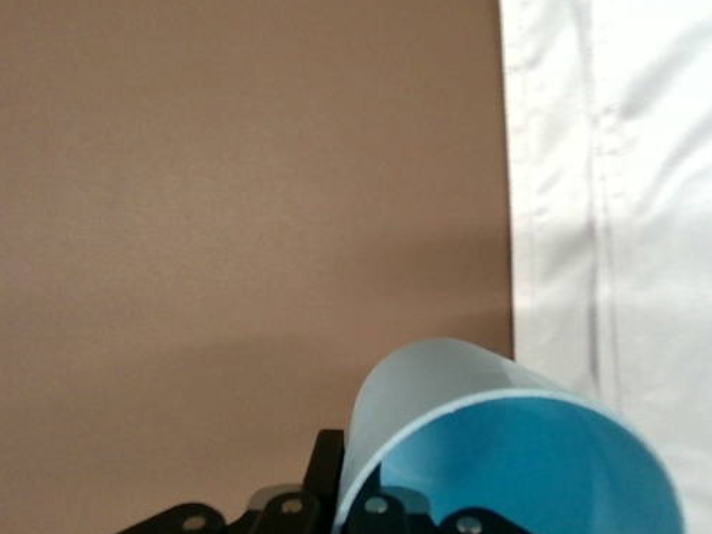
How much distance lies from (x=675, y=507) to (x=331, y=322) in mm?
200

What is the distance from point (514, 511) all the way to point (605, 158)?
0.19 m

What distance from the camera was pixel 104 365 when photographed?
0.31 m

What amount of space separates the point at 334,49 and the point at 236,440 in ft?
0.71

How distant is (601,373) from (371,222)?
14.7cm

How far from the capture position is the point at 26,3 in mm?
301

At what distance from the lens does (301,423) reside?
1.008 ft

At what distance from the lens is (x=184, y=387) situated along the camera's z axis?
1.015 feet

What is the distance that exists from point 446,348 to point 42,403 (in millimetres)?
242

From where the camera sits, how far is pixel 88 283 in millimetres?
309

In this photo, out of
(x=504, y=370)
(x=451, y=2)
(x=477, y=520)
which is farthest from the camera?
(x=451, y=2)

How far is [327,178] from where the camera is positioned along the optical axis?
29.9 cm

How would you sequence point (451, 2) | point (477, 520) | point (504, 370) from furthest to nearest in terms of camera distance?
point (451, 2)
point (504, 370)
point (477, 520)

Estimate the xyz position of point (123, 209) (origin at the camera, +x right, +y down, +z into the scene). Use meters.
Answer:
(-0.124, -0.031, 0.305)

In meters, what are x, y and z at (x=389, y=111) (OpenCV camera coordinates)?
(0.018, -0.082, 0.295)

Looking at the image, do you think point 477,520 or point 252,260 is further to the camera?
point 252,260

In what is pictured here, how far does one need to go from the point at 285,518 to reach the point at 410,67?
24.2 cm

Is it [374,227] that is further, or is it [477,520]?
[374,227]

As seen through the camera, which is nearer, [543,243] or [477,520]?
[477,520]

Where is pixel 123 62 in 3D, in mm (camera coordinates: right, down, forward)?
(-123, -108, 301)

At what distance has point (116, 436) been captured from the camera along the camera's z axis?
31.3 cm

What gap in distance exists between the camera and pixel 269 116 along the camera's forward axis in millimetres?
298

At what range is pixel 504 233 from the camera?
0.969ft
